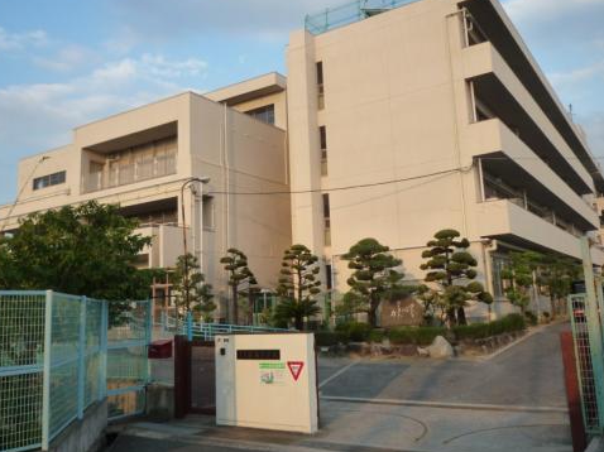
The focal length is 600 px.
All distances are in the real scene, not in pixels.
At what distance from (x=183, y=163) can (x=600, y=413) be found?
23147 millimetres

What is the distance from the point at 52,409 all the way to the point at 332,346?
585 inches

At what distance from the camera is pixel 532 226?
27.0m

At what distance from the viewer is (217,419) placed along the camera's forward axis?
1071 centimetres

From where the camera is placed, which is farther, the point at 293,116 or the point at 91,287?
the point at 293,116

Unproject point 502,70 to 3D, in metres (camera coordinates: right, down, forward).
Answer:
(8.59, -6.70, 25.67)

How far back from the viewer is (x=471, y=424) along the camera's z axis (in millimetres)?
10081

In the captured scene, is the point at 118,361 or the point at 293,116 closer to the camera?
the point at 118,361

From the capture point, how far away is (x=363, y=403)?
13.0m

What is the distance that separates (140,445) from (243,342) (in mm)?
2279

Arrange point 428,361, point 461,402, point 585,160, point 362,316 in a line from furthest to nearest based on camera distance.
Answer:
point 585,160 → point 362,316 → point 428,361 → point 461,402

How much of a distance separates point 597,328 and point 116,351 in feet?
25.4

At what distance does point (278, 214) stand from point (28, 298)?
88.5 feet

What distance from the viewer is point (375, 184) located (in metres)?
27.1

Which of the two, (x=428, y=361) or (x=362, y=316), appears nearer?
(x=428, y=361)

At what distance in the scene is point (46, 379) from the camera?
637cm

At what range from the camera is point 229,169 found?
30110mm

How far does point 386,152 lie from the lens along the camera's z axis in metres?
27.0

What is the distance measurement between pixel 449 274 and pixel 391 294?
2.54 metres

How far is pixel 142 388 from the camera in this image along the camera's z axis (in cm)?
1173

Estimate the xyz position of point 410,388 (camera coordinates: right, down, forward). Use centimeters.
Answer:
(256, 384, 1445)

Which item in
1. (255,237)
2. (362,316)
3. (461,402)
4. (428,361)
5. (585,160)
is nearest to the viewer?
(461,402)

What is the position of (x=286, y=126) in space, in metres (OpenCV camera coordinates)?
(-0.92, -5.76, 34.86)
